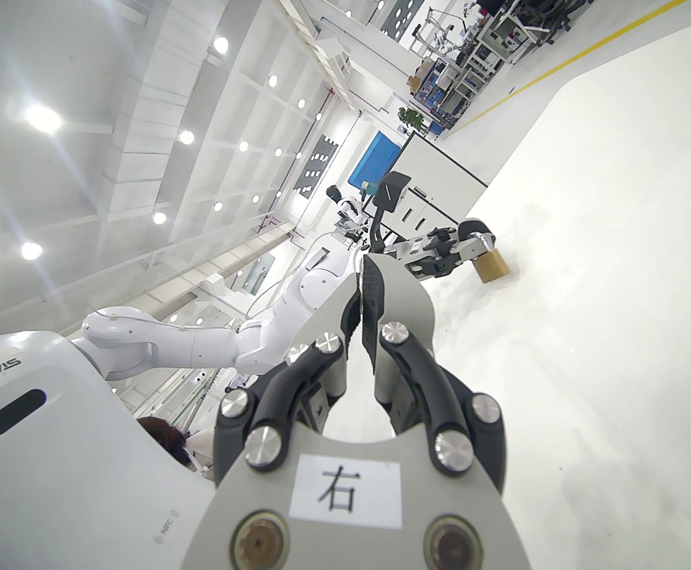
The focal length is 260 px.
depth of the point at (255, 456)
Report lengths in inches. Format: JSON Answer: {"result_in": 2.4}
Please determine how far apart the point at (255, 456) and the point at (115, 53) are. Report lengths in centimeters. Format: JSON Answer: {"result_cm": 512.0}
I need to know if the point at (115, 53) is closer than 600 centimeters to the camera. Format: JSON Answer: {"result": true}
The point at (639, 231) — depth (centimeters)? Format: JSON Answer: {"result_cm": 19.3}
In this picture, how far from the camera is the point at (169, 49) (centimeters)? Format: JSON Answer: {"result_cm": 311.6}
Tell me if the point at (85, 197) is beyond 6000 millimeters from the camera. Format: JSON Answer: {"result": false}
